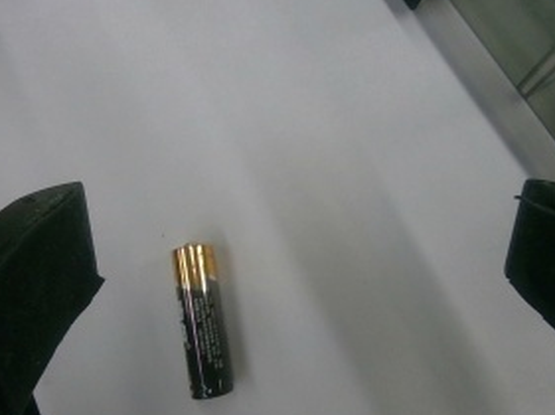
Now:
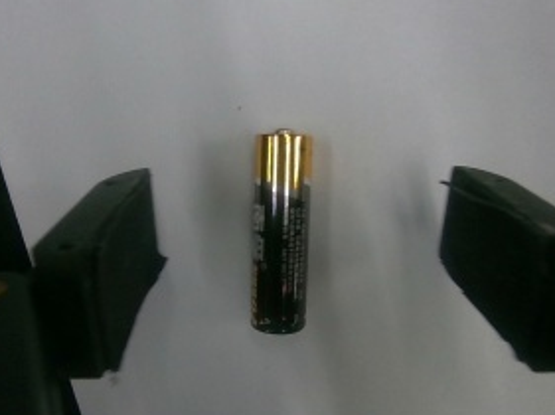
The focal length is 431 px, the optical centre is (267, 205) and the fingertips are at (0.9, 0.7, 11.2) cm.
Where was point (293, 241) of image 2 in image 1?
[205, 322]
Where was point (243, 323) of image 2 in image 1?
[183, 399]
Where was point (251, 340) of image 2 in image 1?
[193, 411]
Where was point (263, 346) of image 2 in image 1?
[204, 413]
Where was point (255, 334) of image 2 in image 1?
[194, 405]
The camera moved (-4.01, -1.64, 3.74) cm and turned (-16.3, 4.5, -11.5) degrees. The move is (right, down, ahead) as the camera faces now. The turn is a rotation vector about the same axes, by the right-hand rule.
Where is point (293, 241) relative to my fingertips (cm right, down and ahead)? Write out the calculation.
Match in image 1: (205, 322)
Lens distortion: small
Corrected for the turn = (205, 322) rotated by (16.3, -4.5, 11.5) degrees = (163, 180)
Disparity in x = 163 - 293 = -130 px
Pixels from centre = 163 - 267 = -104 px
Depth = (focal length * move right - pixels from centre * move ahead) / disparity = (431 * (-4.01) - (-104) * 3.74) / (-130) = (-1728.31 - (-388.96)) / (-130) = -1339.35 / (-130) = 10.3 cm
Right of the camera = (x - centre x) * depth / focal length = (293 - 267) * 10.3 / 431 = 0.6 cm
Down from the camera = (y - centre y) * depth / focal length = (241 - 205) * 10.3 / 431 = 0.9 cm
From the fingertips = (right, down, depth) - fingertips = (0.6, 0.9, 10.3) - (0.9, 0.7, 11.2) = (-0.3, 0.2, -0.9) cm
Between the fingers? yes
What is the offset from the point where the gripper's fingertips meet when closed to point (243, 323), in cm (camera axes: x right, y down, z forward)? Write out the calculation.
Match in image 1: (183, 399)
Lens distortion: small
Corrected for the turn = (183, 399) rotated by (16.3, -4.5, 11.5) degrees = (132, 246)
Disparity in x = 132 - 243 = -111 px
Pixels from centre = 132 - 267 = -135 px
Depth = (focal length * move right - pixels from centre * move ahead) / disparity = (431 * (-4.01) - (-135) * 3.74) / (-111) = (-1728.31 - (-504.9)) / (-111) = -1223.41 / (-111) = 11.0 cm
Right of the camera = (x - centre x) * depth / focal length = (243 - 267) * 11.0 / 431 = -0.6 cm
Down from the camera = (y - centre y) * depth / focal length = (323 - 205) * 11.0 / 431 = 3.0 cm
From the fingertips = (right, down, depth) - fingertips = (-0.6, 3.0, 11.0) - (0.9, 0.7, 11.2) = (-1.5, 2.3, -0.2) cm
Between the fingers? no
